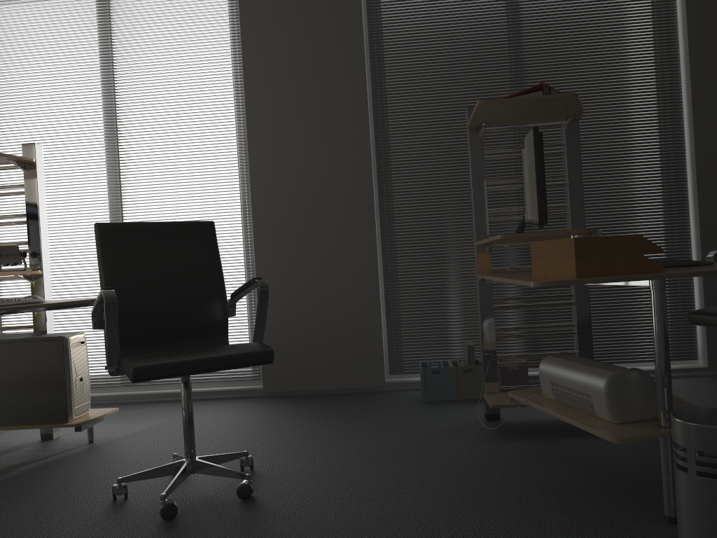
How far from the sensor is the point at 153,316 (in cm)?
246

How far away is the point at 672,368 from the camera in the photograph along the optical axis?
386 cm

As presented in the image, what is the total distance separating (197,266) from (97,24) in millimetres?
2639

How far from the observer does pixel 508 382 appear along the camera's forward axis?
361 centimetres

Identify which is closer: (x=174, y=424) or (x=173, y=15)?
(x=174, y=424)

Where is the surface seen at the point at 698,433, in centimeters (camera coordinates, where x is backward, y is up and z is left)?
(-151, -40, -83)

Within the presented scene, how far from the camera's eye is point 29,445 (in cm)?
318

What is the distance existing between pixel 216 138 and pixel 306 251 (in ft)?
3.23

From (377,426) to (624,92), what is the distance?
2.62 m

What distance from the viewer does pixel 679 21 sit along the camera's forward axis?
3.93 meters

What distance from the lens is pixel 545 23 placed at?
13.0 feet

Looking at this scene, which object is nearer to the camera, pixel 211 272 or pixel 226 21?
pixel 211 272

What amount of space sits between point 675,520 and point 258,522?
49.7 inches

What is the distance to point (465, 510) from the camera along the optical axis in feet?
6.56

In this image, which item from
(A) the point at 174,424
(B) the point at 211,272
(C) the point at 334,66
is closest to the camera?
(B) the point at 211,272

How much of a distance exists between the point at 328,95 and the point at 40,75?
1.99 m

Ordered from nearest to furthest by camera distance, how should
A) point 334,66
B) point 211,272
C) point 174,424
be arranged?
point 211,272
point 174,424
point 334,66

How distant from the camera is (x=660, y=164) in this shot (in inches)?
154

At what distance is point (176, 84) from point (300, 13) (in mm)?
954

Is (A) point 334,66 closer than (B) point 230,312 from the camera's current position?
No

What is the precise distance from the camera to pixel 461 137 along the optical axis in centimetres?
401

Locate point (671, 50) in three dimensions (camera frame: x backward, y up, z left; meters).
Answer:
(-3.92, 1.38, -1.97)

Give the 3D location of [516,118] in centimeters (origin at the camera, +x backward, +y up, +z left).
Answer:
(-294, 71, -75)
